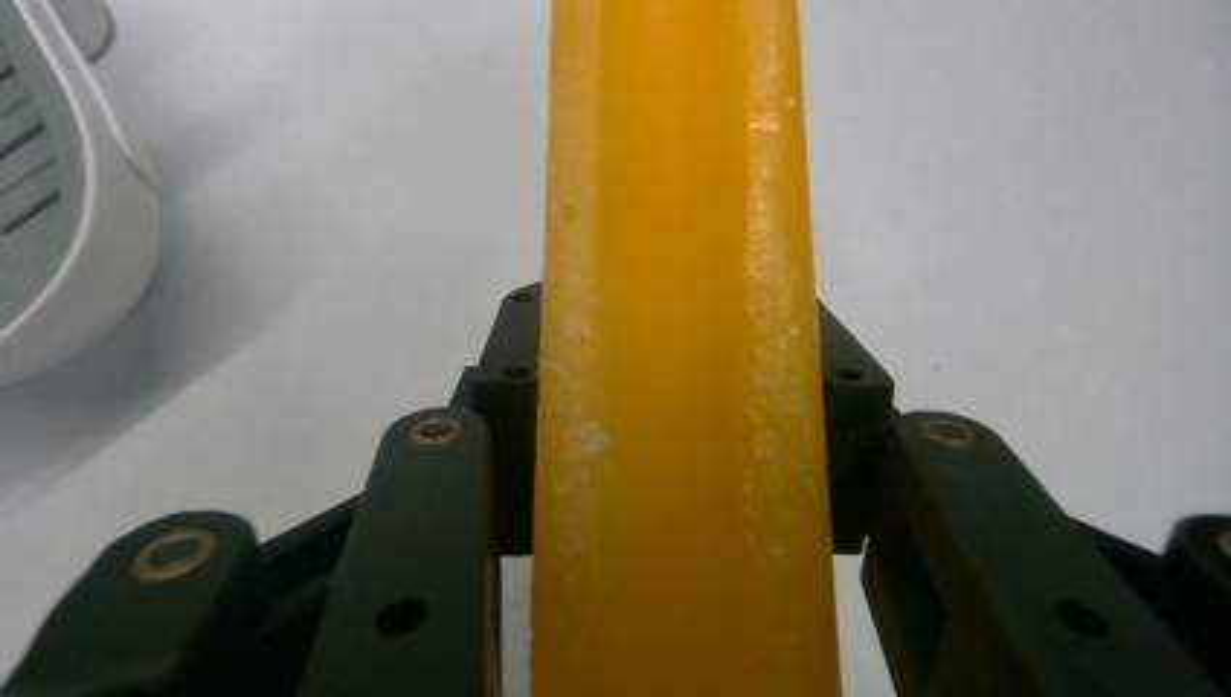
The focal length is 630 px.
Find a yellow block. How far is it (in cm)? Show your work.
Location: (680, 506)
Edges: (544, 348), (817, 348)
Span in pixels = 817 − 544 = 273 px
Physical span ≈ 3.3 cm
Depth = focal length × physical span ÷ span in pixels = 630 × 3.3 ÷ 273 = 7.6 cm
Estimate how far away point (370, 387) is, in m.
0.18
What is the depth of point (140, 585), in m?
0.06
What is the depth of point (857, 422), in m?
0.08
